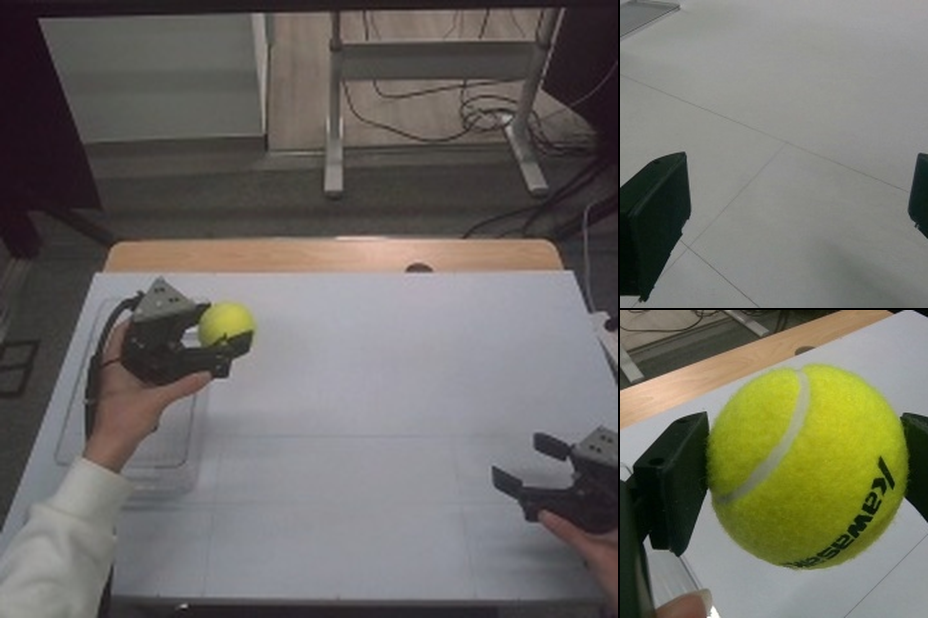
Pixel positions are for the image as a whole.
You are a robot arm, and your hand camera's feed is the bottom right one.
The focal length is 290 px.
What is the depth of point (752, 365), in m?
0.467
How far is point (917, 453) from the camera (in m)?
0.096
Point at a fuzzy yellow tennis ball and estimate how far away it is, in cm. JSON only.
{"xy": [805, 464], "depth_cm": 7.7}
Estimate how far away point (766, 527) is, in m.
0.085
